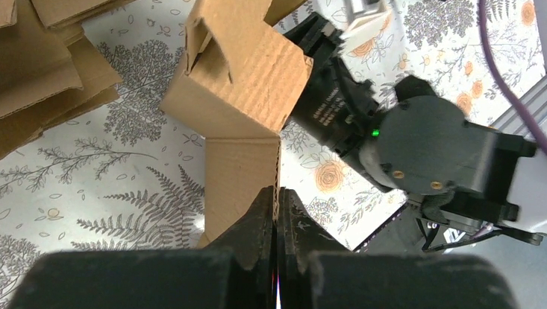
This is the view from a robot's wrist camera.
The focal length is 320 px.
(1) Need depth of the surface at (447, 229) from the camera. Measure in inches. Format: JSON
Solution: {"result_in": 19.1}
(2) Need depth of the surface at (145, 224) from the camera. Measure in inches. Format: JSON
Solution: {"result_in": 11.9}
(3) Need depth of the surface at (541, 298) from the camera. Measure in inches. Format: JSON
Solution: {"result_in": 25.9}
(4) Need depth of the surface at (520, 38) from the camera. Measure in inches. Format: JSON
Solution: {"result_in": 20.4}
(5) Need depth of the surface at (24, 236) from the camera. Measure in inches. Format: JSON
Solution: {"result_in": 10.4}
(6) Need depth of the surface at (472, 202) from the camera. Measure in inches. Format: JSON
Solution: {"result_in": 9.1}
